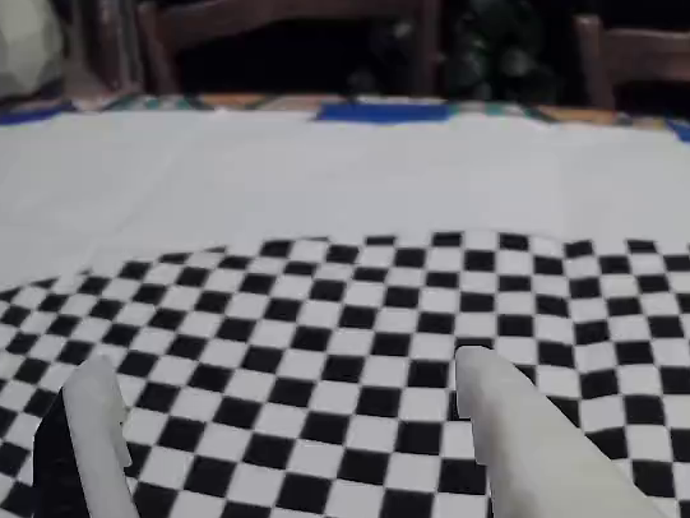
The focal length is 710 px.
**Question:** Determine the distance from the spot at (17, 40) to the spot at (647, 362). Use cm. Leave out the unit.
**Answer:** 125.8

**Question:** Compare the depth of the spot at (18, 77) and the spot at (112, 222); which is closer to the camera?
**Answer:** spot at (112, 222)

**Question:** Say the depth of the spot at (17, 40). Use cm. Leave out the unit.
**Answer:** 115.6

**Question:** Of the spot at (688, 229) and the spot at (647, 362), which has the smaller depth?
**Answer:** spot at (647, 362)

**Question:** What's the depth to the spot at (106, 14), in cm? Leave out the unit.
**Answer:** 118.6

